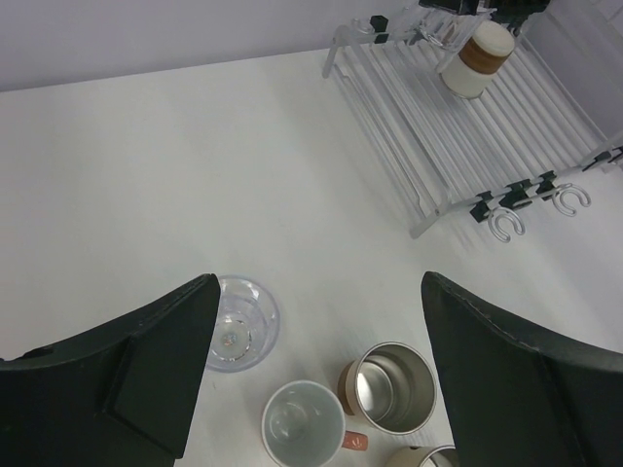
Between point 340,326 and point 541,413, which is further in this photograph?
point 340,326

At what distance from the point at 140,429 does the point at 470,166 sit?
588mm

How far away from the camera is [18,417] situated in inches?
2.19

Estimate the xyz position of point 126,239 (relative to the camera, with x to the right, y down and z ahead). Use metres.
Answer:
(-0.213, 0.006, 0.423)

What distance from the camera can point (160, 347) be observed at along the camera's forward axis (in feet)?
0.316

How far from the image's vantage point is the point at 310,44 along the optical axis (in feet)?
2.010

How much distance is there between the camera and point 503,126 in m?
0.636

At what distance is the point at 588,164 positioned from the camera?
0.541 meters

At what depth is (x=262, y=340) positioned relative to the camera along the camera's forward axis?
0.406 m

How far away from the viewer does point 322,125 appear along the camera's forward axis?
555mm

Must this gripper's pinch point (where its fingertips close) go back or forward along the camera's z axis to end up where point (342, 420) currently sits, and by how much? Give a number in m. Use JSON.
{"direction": "forward", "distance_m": 0.159}

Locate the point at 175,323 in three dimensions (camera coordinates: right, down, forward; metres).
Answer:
(-0.039, 0.025, 0.106)

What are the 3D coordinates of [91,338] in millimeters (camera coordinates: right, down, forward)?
(-51, 24, 85)

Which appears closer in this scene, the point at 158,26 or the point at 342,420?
the point at 342,420

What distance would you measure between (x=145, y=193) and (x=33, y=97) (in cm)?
19.8

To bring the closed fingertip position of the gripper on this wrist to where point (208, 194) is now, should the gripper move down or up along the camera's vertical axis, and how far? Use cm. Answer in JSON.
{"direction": "up", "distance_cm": 6.9}

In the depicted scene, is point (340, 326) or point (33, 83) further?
point (33, 83)

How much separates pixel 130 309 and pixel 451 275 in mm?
381

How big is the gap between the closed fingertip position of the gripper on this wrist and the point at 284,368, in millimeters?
281

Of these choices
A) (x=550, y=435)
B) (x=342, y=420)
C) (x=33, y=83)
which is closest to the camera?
(x=550, y=435)

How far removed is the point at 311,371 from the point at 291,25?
19.23 inches

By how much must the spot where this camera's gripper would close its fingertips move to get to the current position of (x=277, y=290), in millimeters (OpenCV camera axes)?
(-45, 45, 286)

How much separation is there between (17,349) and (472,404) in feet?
1.378

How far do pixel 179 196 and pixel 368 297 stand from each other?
0.258 m

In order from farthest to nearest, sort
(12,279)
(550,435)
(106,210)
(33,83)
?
(33,83) → (106,210) → (12,279) → (550,435)

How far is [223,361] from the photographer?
390 mm

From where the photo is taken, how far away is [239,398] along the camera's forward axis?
379mm
